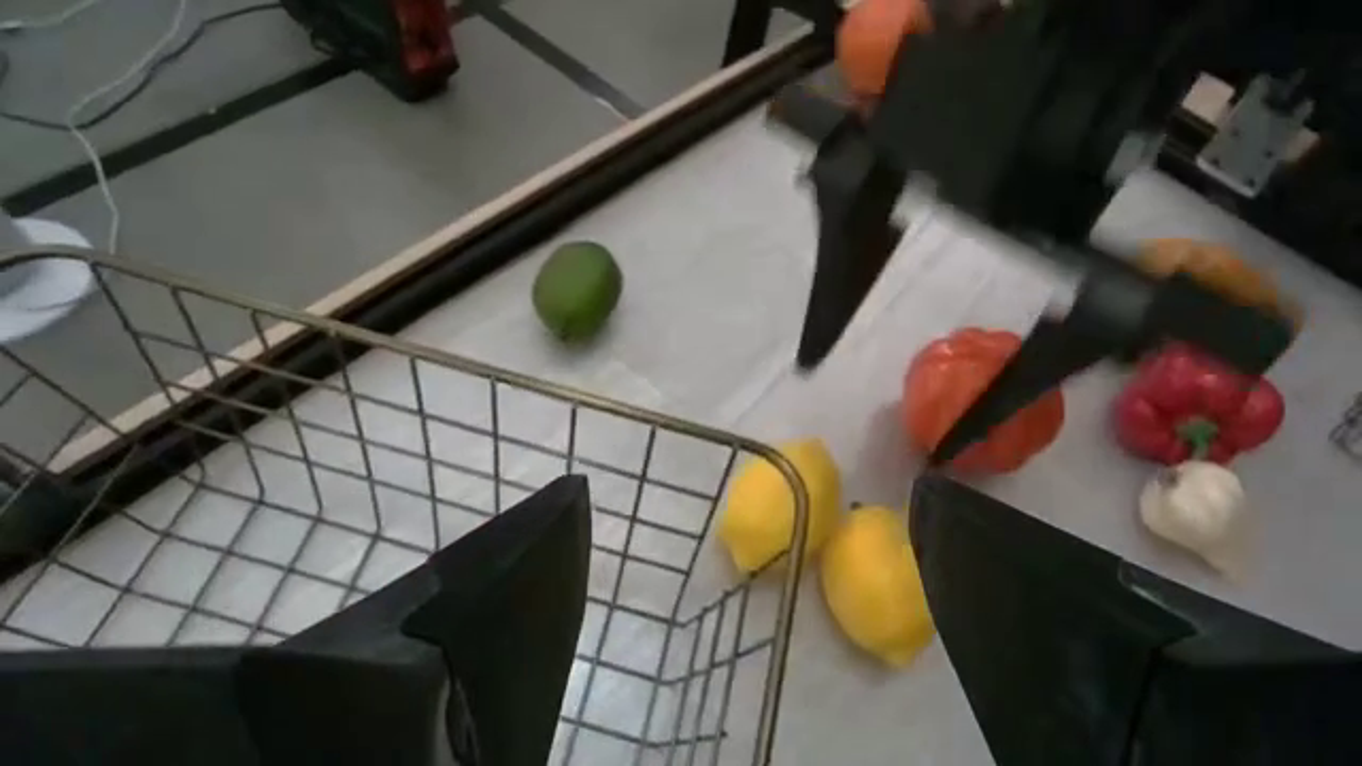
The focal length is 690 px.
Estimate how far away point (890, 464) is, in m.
0.38
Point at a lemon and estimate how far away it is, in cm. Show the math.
Pixel: (873, 581)
Edge pixels: (852, 512), (893, 664)
Apparent span = √((893 − 852)² + (664 − 512)²) = 157 px
Actual span ≈ 6.7 cm
Distance = focal length × actual span ÷ apparent span = 690 × 6.7 ÷ 157 = 29.4 cm
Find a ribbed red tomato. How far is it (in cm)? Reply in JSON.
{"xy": [958, 364], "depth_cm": 35.3}
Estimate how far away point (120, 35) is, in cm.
165.2
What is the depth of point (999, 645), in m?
0.08
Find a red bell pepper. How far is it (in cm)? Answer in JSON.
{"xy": [1194, 413], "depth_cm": 37.4}
